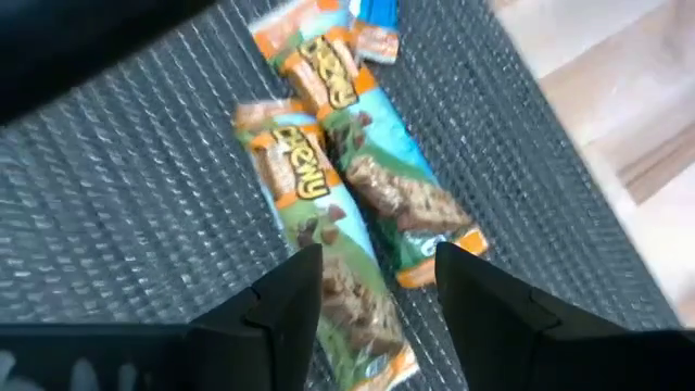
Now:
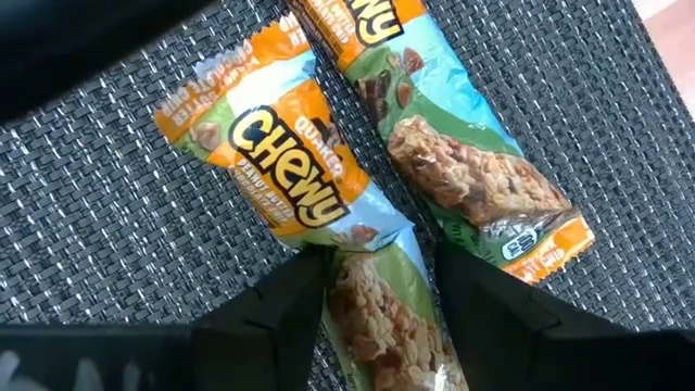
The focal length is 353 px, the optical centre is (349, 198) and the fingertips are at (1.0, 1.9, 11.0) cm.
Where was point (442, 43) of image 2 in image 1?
[387, 107]
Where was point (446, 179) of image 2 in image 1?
[384, 198]
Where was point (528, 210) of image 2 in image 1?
[439, 222]
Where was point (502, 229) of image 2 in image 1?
[420, 234]
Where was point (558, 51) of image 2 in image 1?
[477, 103]
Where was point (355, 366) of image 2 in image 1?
[335, 330]
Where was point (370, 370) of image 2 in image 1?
[348, 331]
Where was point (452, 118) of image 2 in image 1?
[391, 157]
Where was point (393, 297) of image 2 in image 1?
[361, 282]
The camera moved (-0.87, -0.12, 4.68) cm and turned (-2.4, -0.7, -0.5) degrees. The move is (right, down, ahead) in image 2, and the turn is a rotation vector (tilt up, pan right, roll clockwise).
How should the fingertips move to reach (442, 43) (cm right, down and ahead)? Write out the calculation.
Match in image 1: (387, 107)
Lens distortion: small
Corrected for the turn = (387, 107) rotated by (2.4, 0.7, 0.5) degrees = (393, 91)
Disparity in x = 393 − 442 = -49 px
Pixels from centre = 393 − 349 = 44 px
Depth = (focal length × move right − pixels from centre × move ahead) / disparity = (353 × (-0.87) − 44 × 4.68) / (-49) = (-307.11 − 205.92) / (-49) = -513.03 / (-49) = 10.5 cm
Right of the camera = (x − centre x) × depth / focal length = (442 − 349) × 10.5 / 353 = 2.8 cm
Down from the camera = (y − centre y) × depth / focal length = (43 − 198) × 10.5 / 353 = -4.6 cm
Offset = (right, down, depth) − fingertips = (2.8, -4.6, 10.5) − (1.0, 1.9, 11.0) = (1.8, -6.5, -0.5) cm
Between the fingers? no
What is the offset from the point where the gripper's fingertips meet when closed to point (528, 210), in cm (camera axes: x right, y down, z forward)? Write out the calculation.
Match in image 1: (439, 222)
Lens distortion: small
Corrected for the turn = (439, 222) rotated by (2.4, 0.7, 0.5) degrees = (443, 208)
Disparity in x = 443 − 528 = -85 px
Pixels from centre = 443 − 349 = 94 px
Depth = (focal length × move right − pixels from centre × move ahead) / disparity = (353 × (-0.87) − 94 × 4.68) / (-85) = (-307.11 − 439.92) / (-85) = -747.03 / (-85) = 8.8 cm
Right of the camera = (x − centre x) × depth / focal length = (528 − 349) × 8.8 / 353 = 4.5 cm
Down from the camera = (y − centre y) × depth / focal length = (210 − 198) × 8.8 / 353 = 0.3 cm
Offset = (right, down, depth) − fingertips = (4.5, 0.3, 8.8) − (1.0, 1.9, 11.0) = (3.5, -1.6, -2.2) cm
Between the fingers? no
